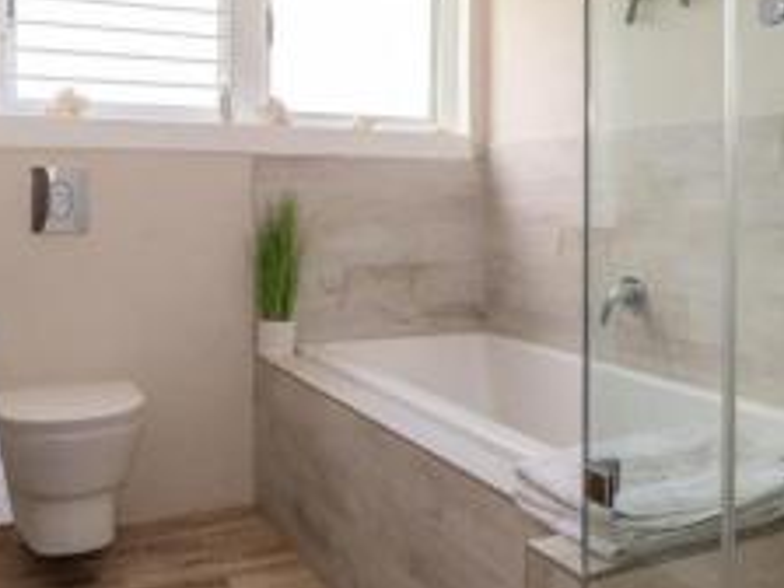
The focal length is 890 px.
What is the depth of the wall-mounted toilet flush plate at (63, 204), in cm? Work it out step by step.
Edge pixels: (60, 165), (60, 235)
True size ≈ 19.4 cm
Size in the image = 235 - 165 = 70 px
Depth = focal length · true size / size in the image = 890 · 19.4 / 70 = 246.7 cm
